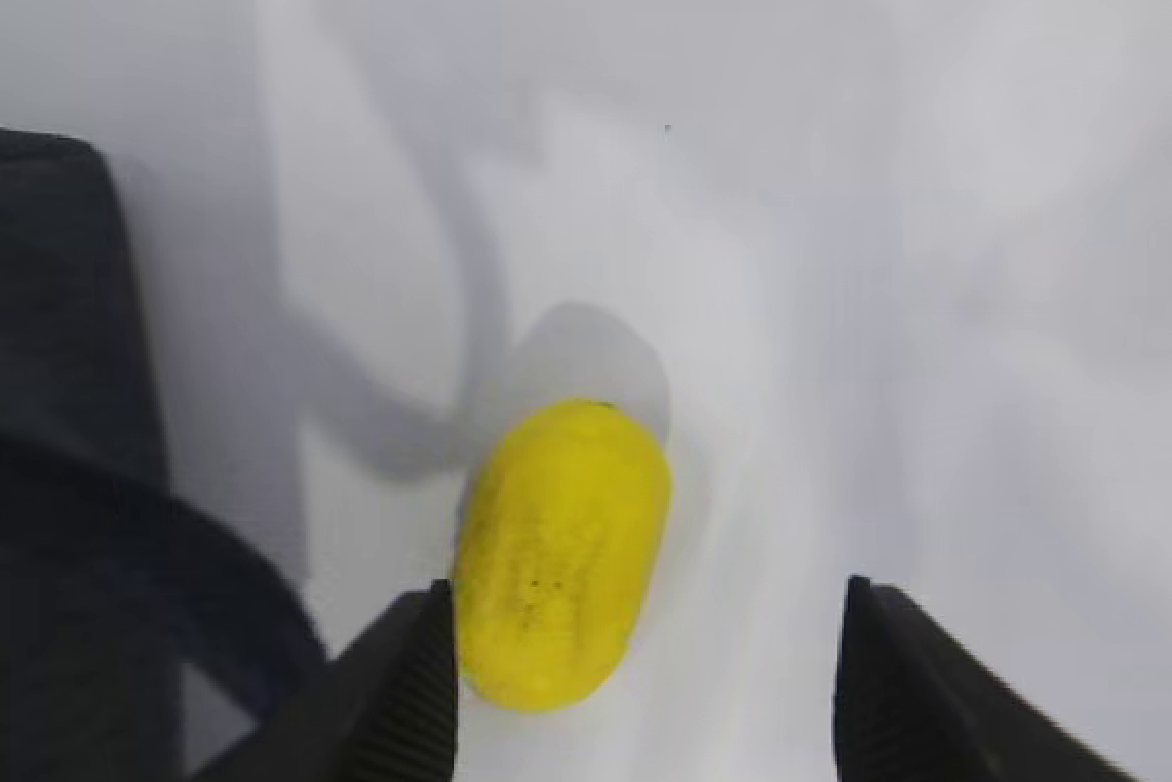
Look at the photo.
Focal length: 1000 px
width of the yellow lemon @ <573, 489>? I need it in cm. No need to be exact.
5 cm
How big is the yellow lemon @ <573, 489> along its longest side? I need it in cm. No need to be exact.
7 cm
Estimate depth: the yellow lemon @ <573, 489>. I need it in cm. No need to be exact.
23 cm
